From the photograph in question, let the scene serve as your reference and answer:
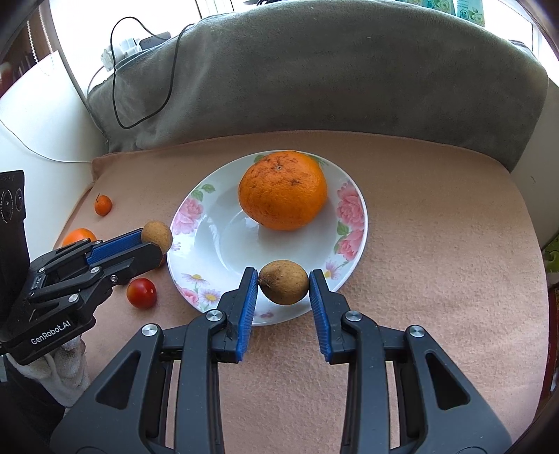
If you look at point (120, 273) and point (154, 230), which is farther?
point (154, 230)

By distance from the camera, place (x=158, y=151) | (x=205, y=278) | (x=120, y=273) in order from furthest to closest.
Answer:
(x=158, y=151)
(x=205, y=278)
(x=120, y=273)

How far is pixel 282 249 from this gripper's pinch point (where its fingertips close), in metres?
0.057

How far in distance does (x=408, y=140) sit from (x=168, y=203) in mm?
325

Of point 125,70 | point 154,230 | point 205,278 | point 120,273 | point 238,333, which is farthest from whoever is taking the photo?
point 125,70

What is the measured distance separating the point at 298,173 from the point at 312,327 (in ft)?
0.377

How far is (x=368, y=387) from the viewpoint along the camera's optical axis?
0.142 feet

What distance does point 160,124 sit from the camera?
296 mm

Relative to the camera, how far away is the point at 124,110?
0.279 metres

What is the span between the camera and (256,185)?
16.3 centimetres

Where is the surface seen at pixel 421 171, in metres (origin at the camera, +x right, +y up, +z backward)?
(0.159, 0.055, -0.200)

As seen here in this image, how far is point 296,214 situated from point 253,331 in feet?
0.318

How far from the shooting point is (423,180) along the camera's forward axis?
19.5 centimetres

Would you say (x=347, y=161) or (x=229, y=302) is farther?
(x=347, y=161)

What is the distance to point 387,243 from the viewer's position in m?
0.170

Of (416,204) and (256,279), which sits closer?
(256,279)

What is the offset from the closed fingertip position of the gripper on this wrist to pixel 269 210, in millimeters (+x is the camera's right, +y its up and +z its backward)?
(-9, 44, -32)

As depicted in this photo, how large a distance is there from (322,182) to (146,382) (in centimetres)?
16.5

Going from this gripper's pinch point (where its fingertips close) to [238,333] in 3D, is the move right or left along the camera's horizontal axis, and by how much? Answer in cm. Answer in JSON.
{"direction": "left", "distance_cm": 1.7}

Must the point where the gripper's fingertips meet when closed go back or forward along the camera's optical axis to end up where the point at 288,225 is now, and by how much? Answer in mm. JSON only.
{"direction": "forward", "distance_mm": 40}

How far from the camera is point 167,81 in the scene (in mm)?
230

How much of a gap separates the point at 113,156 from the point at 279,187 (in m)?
0.458

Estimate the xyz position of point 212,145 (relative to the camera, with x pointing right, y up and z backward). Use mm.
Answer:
(-104, 114, -303)

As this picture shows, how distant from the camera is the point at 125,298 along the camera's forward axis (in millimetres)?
187

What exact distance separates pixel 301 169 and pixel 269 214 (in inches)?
1.67

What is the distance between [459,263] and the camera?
14.0 centimetres

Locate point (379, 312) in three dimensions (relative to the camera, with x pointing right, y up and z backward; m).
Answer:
(0.074, -0.068, -0.139)
